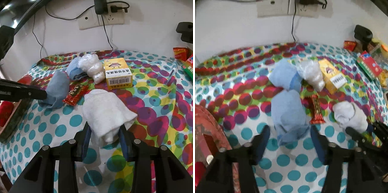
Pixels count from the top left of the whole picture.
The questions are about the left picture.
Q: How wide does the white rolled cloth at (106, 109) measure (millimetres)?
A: 57 millimetres
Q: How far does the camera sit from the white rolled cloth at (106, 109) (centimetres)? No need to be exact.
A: 11 centimetres
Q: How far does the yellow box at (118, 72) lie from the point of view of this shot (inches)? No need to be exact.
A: 7 inches
